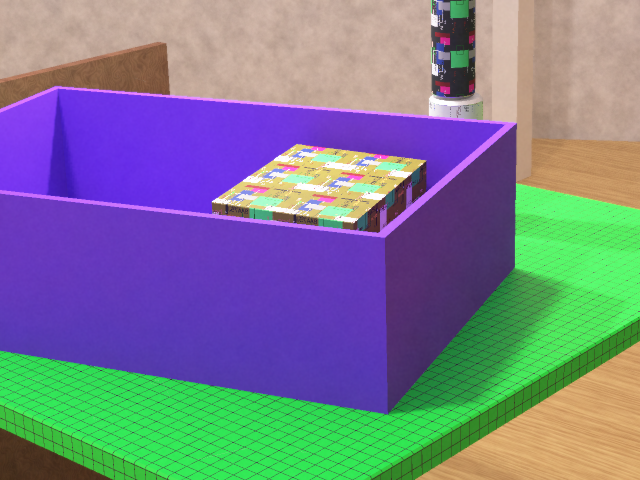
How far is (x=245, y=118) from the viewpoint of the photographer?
1.755 meters

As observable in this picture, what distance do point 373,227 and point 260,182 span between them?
143mm

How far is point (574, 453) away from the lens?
2919 millimetres

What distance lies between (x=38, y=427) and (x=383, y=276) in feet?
1.147

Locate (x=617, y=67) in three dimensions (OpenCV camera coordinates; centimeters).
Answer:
(99.1, -57.4, 492.7)

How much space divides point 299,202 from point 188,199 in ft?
1.069

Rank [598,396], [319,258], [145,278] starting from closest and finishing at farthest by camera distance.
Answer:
[319,258]
[145,278]
[598,396]

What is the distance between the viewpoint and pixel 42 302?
1464 mm

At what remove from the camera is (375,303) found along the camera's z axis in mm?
1311

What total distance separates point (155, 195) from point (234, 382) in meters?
0.497

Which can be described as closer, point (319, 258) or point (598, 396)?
point (319, 258)

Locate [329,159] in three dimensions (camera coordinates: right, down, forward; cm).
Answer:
(1.1, -9.0, 166.2)

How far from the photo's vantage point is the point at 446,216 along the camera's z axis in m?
1.437

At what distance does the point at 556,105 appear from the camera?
501.6cm

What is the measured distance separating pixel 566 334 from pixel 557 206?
0.414 metres

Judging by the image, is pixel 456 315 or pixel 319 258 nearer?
pixel 319 258

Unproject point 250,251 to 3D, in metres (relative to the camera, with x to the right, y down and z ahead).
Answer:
(-0.063, 0.010, 1.346)

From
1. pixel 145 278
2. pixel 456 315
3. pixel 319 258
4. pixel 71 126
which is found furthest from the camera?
pixel 71 126

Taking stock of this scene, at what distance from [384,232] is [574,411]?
189.2cm

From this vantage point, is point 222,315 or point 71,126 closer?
point 222,315

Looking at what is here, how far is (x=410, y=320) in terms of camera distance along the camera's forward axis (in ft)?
4.502

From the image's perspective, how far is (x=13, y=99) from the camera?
2191 mm

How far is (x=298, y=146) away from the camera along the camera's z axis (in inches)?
67.22
